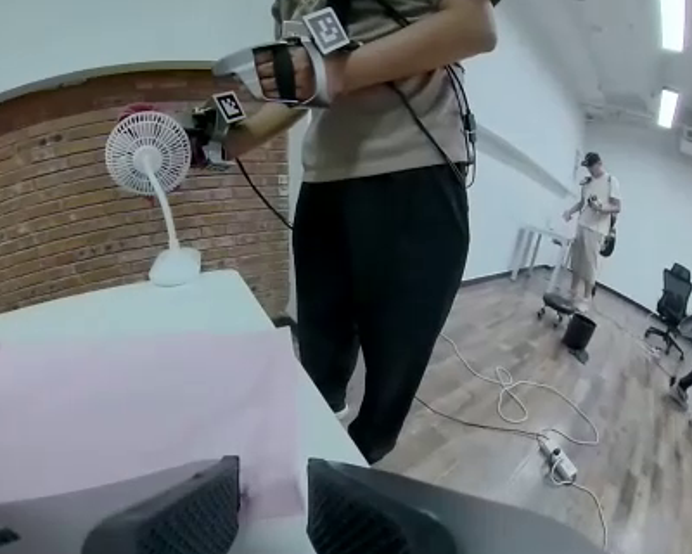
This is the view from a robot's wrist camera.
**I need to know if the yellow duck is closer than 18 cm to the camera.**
This image doesn't seem to have a yellow duck in it.

**Judge whether the small white fan lies more than 16 cm away from the camera.**
yes

**Identify whichever of the spot at pixel <486, 407> and the spot at pixel <346, 156> lies farther from the camera.**
the spot at pixel <486, 407>

